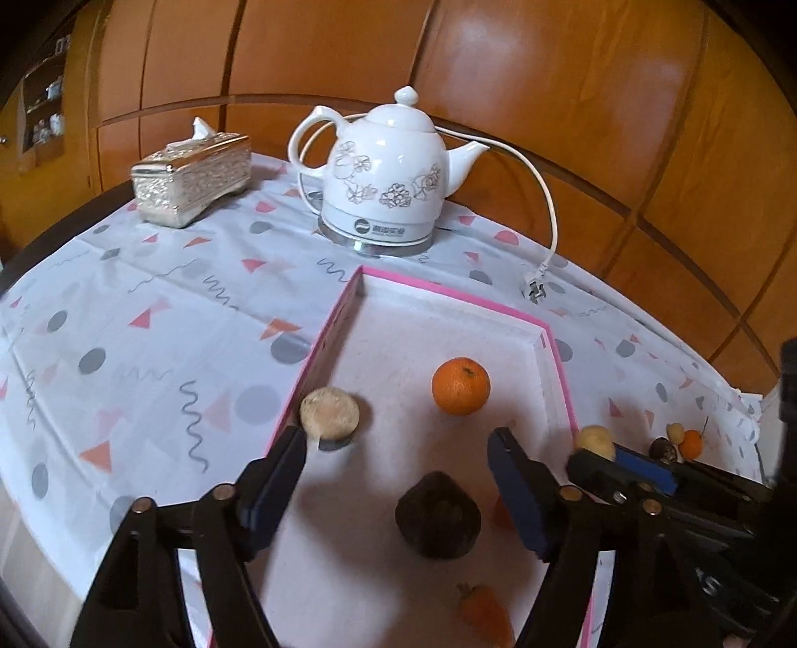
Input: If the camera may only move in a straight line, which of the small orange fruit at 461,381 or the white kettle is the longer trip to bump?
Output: the white kettle
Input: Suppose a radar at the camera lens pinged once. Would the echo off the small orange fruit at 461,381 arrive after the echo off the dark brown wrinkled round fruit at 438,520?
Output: yes
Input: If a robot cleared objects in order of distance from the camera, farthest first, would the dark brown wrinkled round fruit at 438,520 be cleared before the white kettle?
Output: no
